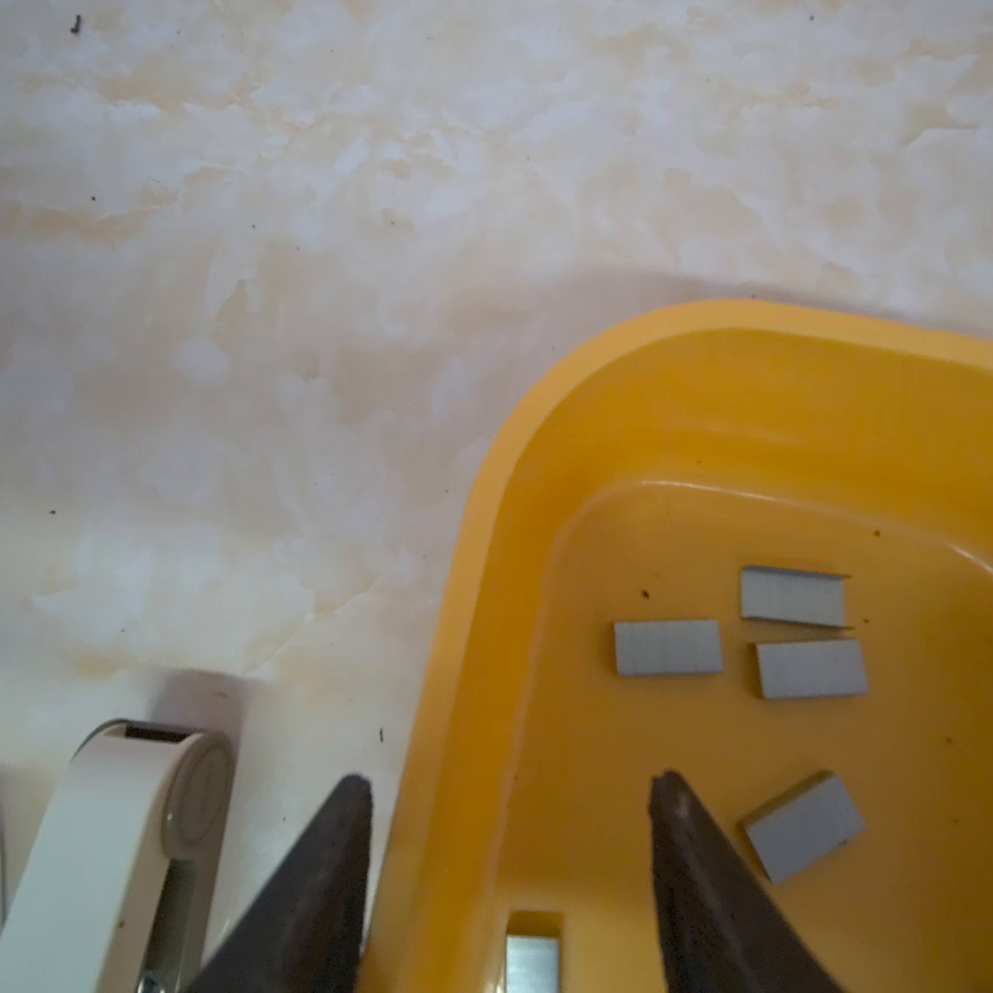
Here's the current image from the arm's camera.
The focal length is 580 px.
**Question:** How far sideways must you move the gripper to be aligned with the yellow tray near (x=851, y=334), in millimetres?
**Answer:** Right: 63 mm

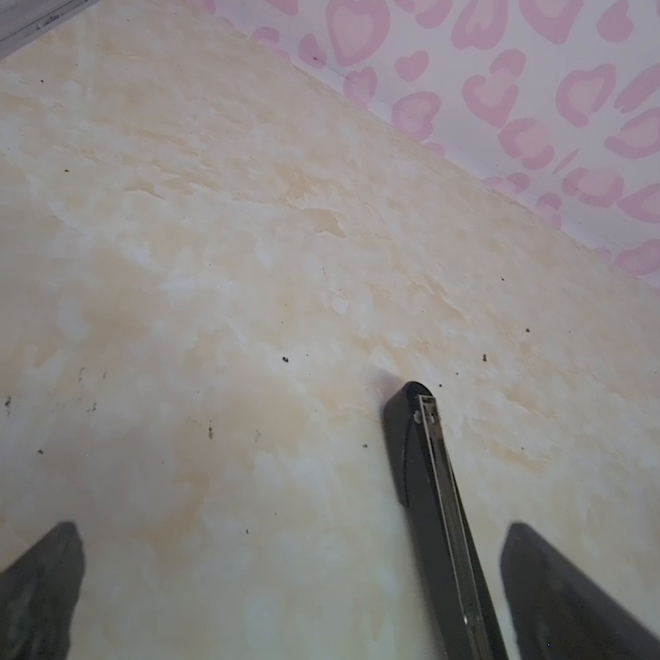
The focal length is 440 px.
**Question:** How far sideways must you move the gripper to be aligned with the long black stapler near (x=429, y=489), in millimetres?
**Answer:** Right: 81 mm

